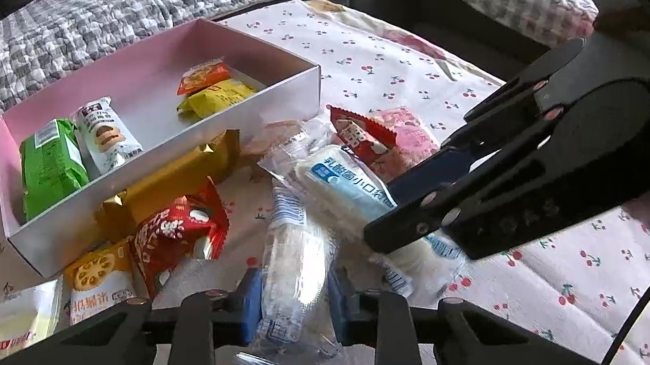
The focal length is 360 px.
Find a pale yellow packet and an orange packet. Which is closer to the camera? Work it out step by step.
Pale yellow packet: at (18, 325), depth ≈ 15.5 cm
Orange packet: at (204, 77), depth ≈ 31.0 cm
Depths: 15.5 < 31.0
Answer: pale yellow packet
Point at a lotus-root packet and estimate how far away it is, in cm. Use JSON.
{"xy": [103, 286], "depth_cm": 18.1}
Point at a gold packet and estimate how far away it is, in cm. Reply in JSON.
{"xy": [170, 179], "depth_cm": 21.1}
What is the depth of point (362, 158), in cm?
22.4
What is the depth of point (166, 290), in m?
0.190
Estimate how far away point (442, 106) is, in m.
0.301
